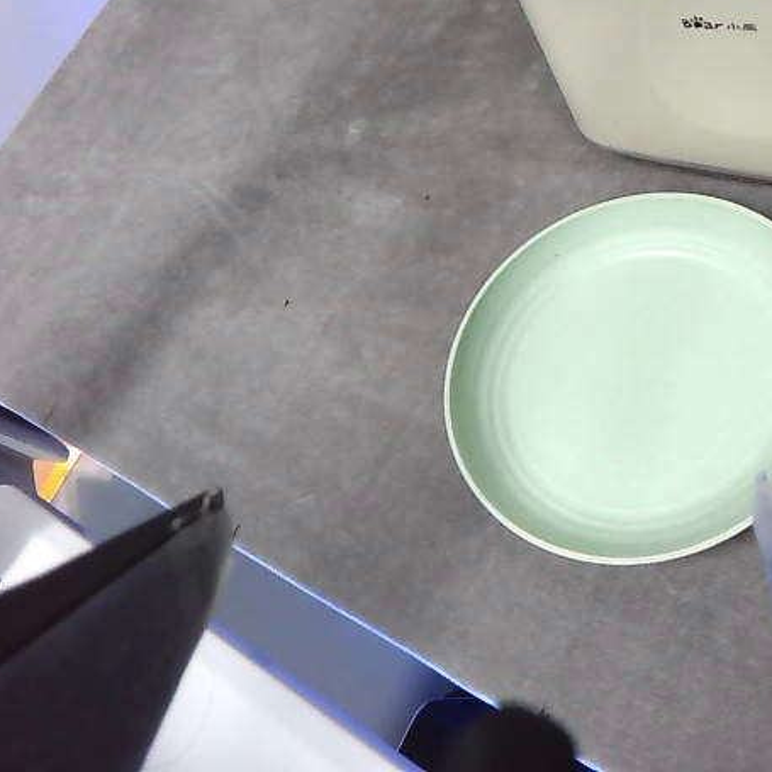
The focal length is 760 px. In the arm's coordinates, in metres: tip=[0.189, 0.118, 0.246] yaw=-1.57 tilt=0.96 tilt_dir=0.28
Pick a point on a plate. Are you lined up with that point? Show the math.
Plate: pixel (647, 377)
Spot straight below the gripper: (697, 692)
Offset right in the image ≈ -0.005 m
Offset up in the image ≈ 0.145 m
Image right, in the arm's axes = (cos(yaw), sin(yaw)) = (cos(-1.57), sin(-1.57)) = (0.001, -1.000)
Image up, in the arm's axes = (-sin(yaw), cos(yaw)) = (1.000, 0.001)
Move = offset right × image right + offset up × image up = -0.005 × (0.001, -1.000) + 0.145 × (1.000, 0.001) = (0.145, 0.005) m
Target = tip + move = (0.189, 0.118) + (0.145, 0.005) = (0.334, 0.123) m
Length of the move = √(0.145² + 0.005²) = 0.145 m
Lined up (within 0.02 m)? 0.145 ≥ 0.02, so no
